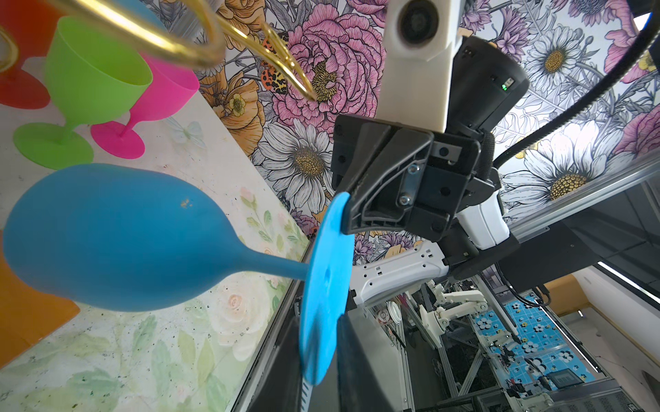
Estimate the true distance between pixel (545, 203) and the bowl at (118, 236).
(A) 1612mm
(B) 920mm
(C) 525mm
(B)
Which is nearer to the camera, would you say: the bowl at (118, 236) or pixel (257, 166)?
(A) pixel (257, 166)
(B) the bowl at (118, 236)
(B)
pixel (127, 383) or pixel (545, 203) nearer to camera
(A) pixel (127, 383)
(B) pixel (545, 203)
(A)
In this picture, how far from the camera is pixel (84, 127)?
(A) 366mm
(B) 171mm
(A)
So how far away from us is pixel (413, 26) in this picture?
(A) 65mm
(B) 128mm
(C) 33mm
(B)
depth from camera for pixel (63, 106)
(A) 136mm
(B) 266mm
(B)
Could you estimate how far pixel (140, 247) is from the camera?
(A) 53mm
(B) 212mm
(C) 27mm
(D) 106mm
(D)
